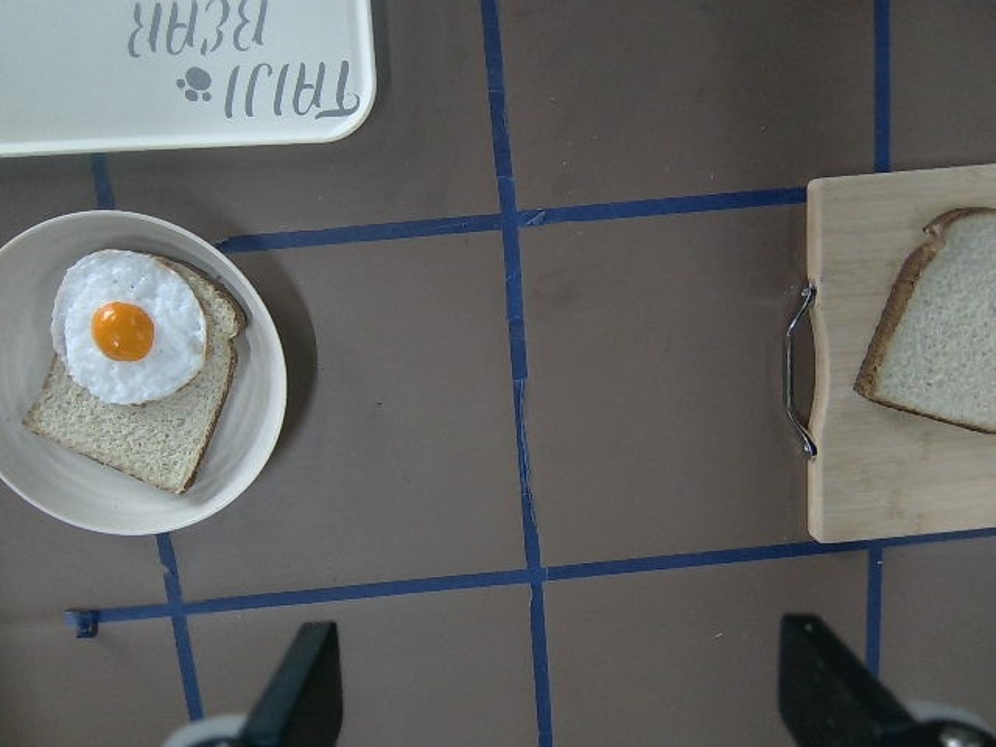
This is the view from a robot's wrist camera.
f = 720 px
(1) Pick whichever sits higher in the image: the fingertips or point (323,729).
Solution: The fingertips
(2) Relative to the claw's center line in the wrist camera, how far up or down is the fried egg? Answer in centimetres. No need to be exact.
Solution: 5 up
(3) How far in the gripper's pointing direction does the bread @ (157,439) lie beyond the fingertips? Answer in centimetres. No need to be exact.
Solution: 29
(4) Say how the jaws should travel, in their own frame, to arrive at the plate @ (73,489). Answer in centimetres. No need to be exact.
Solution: 28 left, 5 down, 29 forward
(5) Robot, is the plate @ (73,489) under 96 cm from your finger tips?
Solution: Yes
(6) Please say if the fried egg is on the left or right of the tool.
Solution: left
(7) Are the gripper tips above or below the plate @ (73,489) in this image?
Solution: Below
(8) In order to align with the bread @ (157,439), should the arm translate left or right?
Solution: left
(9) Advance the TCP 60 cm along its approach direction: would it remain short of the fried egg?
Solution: No
